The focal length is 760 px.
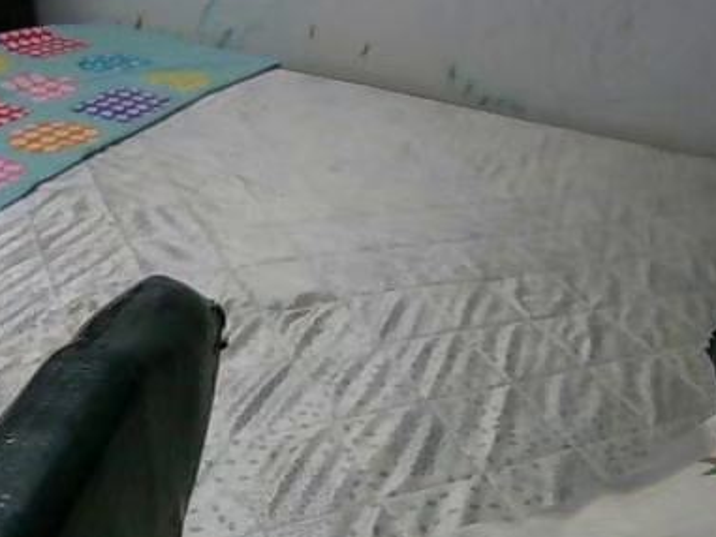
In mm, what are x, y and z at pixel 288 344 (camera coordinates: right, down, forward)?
(-69, 76, 774)

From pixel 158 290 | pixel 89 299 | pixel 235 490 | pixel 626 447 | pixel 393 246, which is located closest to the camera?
pixel 158 290

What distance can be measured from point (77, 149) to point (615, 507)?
3.125ft

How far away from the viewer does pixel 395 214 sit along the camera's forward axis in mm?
1059

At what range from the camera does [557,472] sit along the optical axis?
2.135 ft

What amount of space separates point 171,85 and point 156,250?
60.4 cm

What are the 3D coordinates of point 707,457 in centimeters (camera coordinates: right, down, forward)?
(23.5, 12.7, 49.8)

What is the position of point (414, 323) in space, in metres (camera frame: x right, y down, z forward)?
(0.062, 0.060, 0.828)

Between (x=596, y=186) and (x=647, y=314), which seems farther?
(x=596, y=186)

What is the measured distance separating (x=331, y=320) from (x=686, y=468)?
0.42m

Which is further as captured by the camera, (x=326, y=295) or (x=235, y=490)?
(x=326, y=295)

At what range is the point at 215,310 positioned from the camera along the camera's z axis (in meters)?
0.10

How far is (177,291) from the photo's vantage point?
0.10 metres

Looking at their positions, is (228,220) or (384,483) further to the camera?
(228,220)

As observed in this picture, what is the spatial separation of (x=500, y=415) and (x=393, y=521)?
171 millimetres

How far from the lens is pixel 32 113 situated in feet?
4.13

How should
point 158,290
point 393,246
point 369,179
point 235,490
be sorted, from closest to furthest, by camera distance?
point 158,290 → point 235,490 → point 393,246 → point 369,179

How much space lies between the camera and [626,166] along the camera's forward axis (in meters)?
1.32

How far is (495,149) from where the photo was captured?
1.32m

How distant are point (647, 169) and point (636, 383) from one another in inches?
25.47

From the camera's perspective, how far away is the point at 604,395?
0.75 m

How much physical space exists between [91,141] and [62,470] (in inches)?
47.29

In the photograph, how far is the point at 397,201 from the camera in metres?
1.10
